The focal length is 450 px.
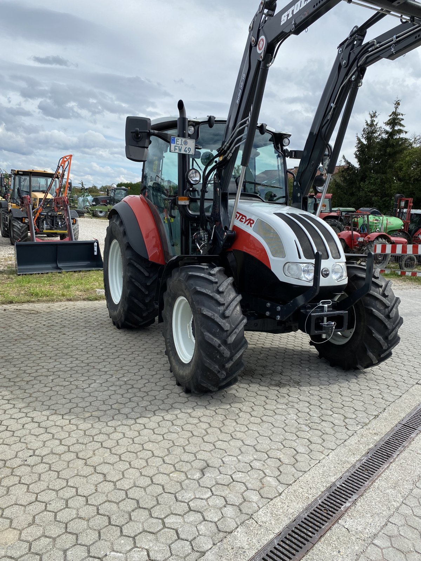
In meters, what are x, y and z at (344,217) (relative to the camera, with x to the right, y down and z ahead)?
(4.89, -2.31, 16.28)

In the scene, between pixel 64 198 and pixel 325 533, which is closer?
pixel 325 533

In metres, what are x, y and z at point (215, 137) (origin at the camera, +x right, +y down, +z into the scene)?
(0.05, -1.48, 4.60)

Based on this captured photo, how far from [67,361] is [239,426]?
202cm

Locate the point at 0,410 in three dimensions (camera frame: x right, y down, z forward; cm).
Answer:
(-159, 99, 338)

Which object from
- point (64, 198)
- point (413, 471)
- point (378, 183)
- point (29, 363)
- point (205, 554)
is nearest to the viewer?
point (205, 554)

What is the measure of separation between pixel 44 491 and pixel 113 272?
12.7 ft

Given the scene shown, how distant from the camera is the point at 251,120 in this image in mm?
3646

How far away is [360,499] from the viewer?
101 inches

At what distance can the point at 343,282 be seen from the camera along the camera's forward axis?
157 inches

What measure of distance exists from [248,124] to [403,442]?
8.94 ft

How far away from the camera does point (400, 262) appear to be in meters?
13.4

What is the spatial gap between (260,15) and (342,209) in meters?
17.2

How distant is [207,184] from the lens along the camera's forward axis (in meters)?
4.43

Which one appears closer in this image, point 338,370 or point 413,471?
point 413,471

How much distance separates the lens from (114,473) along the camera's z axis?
2.66 m

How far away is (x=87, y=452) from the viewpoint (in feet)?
9.39

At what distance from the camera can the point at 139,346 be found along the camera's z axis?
16.3 ft

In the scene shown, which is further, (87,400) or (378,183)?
(378,183)

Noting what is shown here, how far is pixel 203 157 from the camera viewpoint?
14.8 feet

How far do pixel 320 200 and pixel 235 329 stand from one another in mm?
2117

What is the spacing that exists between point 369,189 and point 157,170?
2681 centimetres

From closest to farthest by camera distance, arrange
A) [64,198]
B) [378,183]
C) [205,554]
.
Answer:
[205,554] → [64,198] → [378,183]
